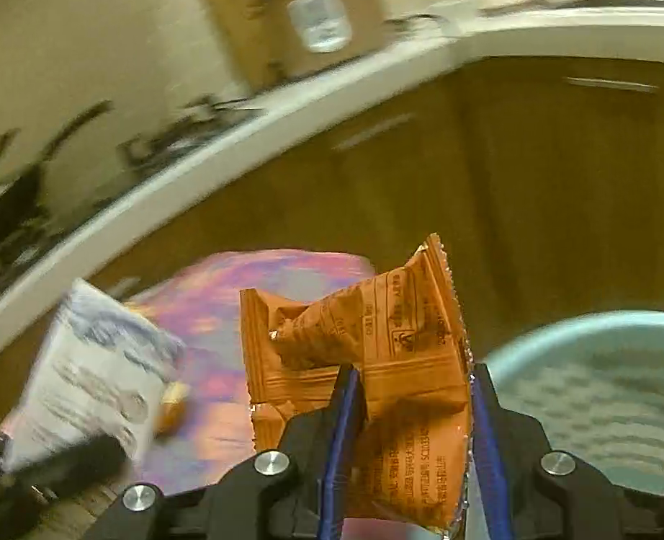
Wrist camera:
What's the additional depth of the surface at (140, 215) compared with the surface at (583, 485)? (Unit: meters) -> ~0.526 m.
What's the additional depth of the surface at (258, 241) compared with the surface at (214, 293)? (Unit: meters) -> ~0.206 m.
What's the additional depth of the surface at (359, 198) compared with the surface at (407, 441)? (Unit: meters) -> ~0.615 m.
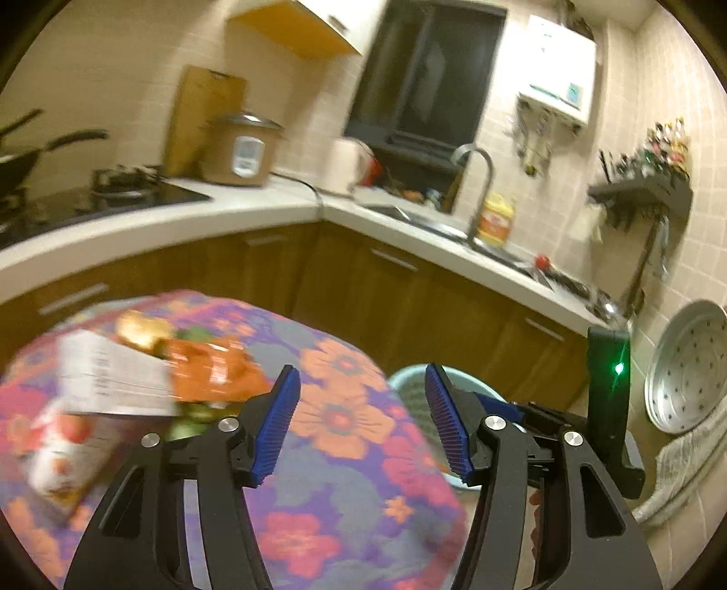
What's the additional depth of the surface at (420, 503) compared with the surface at (264, 509)? (Unit: meters) -> ~0.040 m.
What's the additional depth of the surface at (185, 317) compared with the surface at (430, 469)? (Unit: meters) -> ~0.099 m.
